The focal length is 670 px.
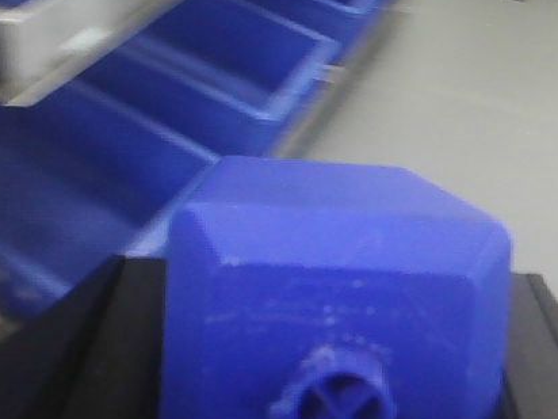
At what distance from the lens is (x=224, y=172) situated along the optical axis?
0.370ft

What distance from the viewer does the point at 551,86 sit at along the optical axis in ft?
6.71

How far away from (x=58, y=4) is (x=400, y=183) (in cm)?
62.4

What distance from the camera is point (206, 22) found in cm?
148.1

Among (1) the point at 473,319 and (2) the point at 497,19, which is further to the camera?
(2) the point at 497,19

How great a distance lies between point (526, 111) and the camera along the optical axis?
6.314 feet

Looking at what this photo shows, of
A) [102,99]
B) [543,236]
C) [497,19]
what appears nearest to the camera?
[102,99]

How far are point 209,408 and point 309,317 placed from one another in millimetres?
17

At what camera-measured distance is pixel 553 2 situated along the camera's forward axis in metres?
2.56

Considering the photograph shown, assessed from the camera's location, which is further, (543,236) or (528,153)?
(528,153)

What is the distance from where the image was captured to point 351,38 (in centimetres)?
160.1

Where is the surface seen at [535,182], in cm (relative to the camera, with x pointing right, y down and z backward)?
(65.0, -6.9, -166.8)

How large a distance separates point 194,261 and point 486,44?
237.3cm

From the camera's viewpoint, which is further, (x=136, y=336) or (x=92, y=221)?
(x=92, y=221)

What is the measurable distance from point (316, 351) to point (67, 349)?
0.03m

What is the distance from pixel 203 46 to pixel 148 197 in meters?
0.49

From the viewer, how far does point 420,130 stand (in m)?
1.83

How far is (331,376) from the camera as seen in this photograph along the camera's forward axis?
0.08 m

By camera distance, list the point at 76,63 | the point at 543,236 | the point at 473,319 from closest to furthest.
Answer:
the point at 473,319 < the point at 76,63 < the point at 543,236

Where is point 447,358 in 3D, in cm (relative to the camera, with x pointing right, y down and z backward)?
(2.0, 1.8, -8.1)

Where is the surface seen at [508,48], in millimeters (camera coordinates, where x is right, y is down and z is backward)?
(788, -554, -2240)

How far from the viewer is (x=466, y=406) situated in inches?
3.23

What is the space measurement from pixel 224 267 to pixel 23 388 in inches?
1.03
